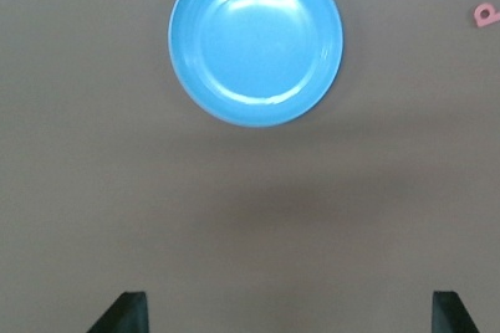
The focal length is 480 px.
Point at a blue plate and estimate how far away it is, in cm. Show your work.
Position in the image: (256, 32)
Edge pixels: (169, 39), (342, 39)
Size in pixels = 342 - 169 = 173 px
Real size: about 19.8 cm
Distance = focal length * real size / size in pixels = 480 * 19.8 / 173 = 54.9 cm
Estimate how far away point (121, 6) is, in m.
0.56
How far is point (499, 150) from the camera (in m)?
0.61
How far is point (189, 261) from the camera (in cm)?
62.9
